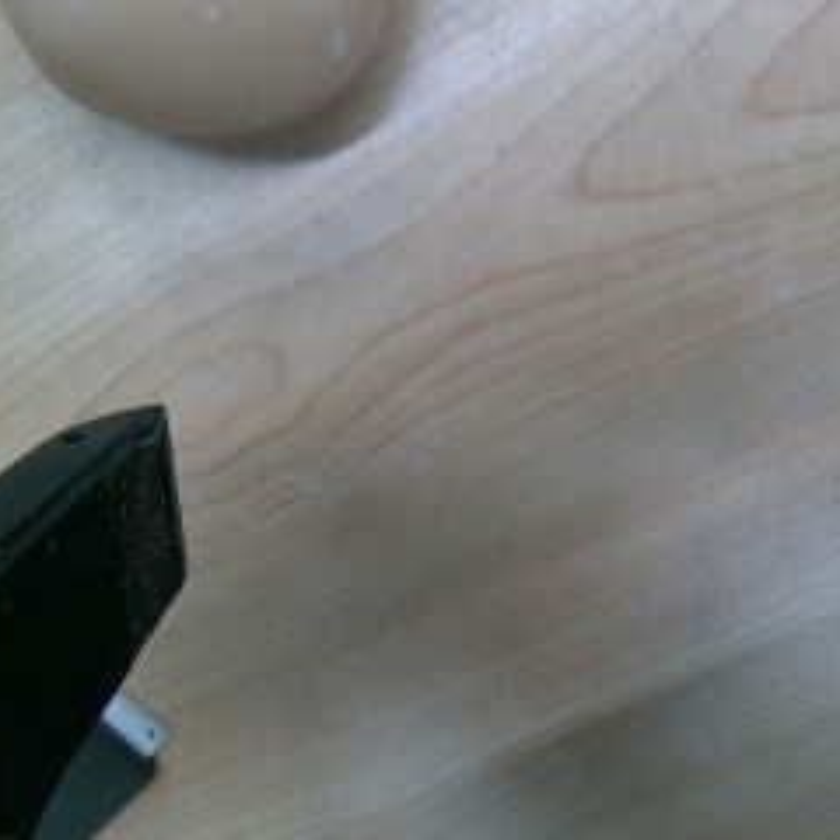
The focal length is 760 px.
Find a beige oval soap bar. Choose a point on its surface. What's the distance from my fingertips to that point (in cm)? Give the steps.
Where the fingertips would meet: pixel (544, 433), depth ≈ 11.2 cm
Beige oval soap bar: pixel (201, 57), depth ≈ 9.3 cm
Ahead = object depth − fingertip depth = 9.3 − 11.2 = -1.9 cm
Right of the fingertips ≈ -4.4 cm
Down from the fingertips ≈ -4.7 cm
Distance = √(ahead² + right² + down²) = √((-1.9)² + (-4.4)² + (-4.7)²) = 6.7 cm
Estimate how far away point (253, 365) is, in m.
0.122
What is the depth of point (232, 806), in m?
0.136
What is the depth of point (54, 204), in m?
0.119
